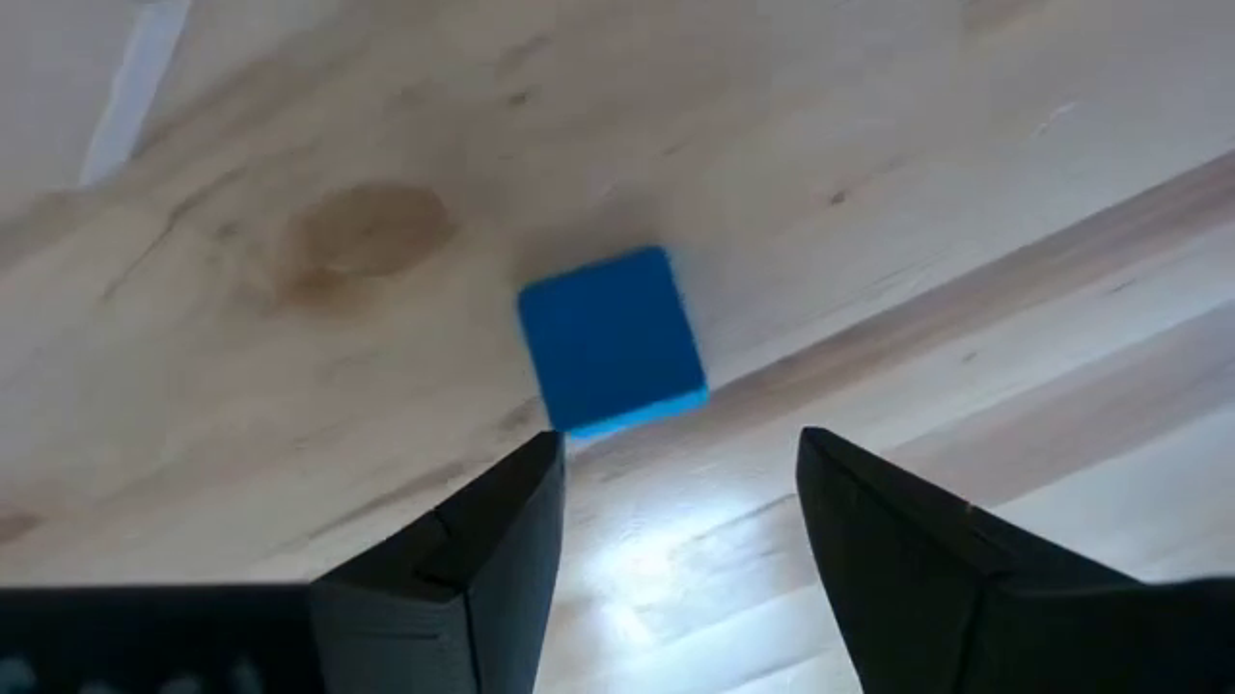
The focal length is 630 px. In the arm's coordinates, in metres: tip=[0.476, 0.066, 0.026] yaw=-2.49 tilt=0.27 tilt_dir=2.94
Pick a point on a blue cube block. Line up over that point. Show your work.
Blue cube block: at (606, 328)
Where the gripper would land: (676, 420)
Error right in the image ≈ -0.011 m
Error up in the image ≈ 0.015 m
Image right, in the arm's axes = (cos(yaw), sin(yaw)) = (cos(-2.49), sin(-2.49)) = (-0.795, -0.606)
Image up, in the arm's axes = (-sin(yaw), cos(yaw)) = (0.606, -0.795)
Move = error right * image right + error up * image up = -0.011 * (-0.795, -0.606) + 0.015 * (0.606, -0.795) = (0.018, -0.005) m
New position = tip + move = (0.476, 0.066) + (0.018, -0.005) = (0.494, 0.061) m
Length of the move = sqrt(0.018^2 + (-0.005)^2) = 0.019 m
Lined up before the move (within 0.02 m)? 0.019 < 0.02, so yes
